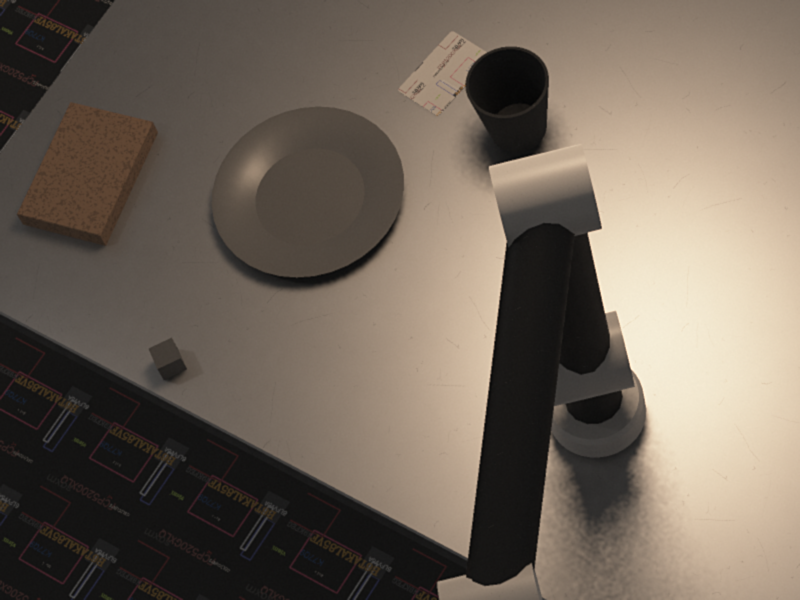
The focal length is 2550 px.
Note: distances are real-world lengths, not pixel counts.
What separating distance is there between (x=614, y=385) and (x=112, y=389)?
4.296 ft

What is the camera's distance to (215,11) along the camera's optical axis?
8.645 ft

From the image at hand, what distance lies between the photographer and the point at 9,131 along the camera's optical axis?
142.88 inches

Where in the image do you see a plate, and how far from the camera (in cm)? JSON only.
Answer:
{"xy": [307, 191], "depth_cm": 251.0}

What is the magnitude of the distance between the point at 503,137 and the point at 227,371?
348 millimetres

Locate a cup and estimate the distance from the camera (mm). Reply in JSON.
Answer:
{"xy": [510, 96], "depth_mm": 2507}

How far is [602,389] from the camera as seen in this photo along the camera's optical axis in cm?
223.0

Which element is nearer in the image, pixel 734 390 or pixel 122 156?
pixel 734 390

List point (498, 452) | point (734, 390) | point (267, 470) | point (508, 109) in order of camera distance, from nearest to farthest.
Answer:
point (498, 452) → point (734, 390) → point (508, 109) → point (267, 470)

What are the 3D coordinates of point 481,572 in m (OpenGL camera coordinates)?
(0.063, -0.209, -1.958)

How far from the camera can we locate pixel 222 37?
2.618 m

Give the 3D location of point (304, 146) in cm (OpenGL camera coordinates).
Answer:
(-9.5, 15.2, -253.4)

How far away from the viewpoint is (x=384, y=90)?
8.381 ft

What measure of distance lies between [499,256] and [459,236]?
0.151 ft

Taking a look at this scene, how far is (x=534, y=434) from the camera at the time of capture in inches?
77.35

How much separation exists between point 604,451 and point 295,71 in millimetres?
541

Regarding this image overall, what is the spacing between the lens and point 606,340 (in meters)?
2.197

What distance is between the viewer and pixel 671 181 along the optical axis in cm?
245.0

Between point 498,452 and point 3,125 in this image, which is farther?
point 3,125
